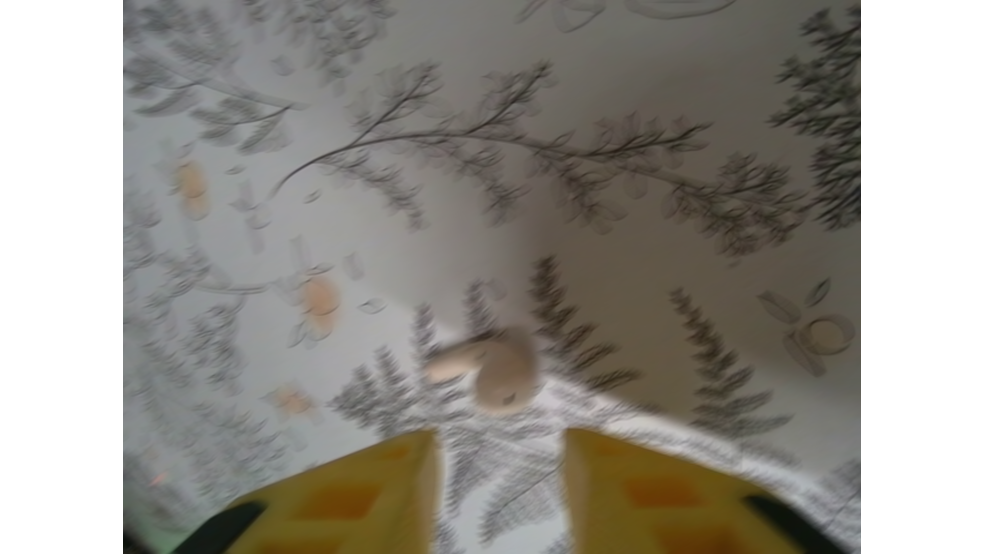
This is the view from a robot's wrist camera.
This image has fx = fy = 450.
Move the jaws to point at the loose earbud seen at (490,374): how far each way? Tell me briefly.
Move 0.2 cm to the left and 0.4 cm up.
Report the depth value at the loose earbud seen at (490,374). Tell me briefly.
Looks like 11.0 cm.
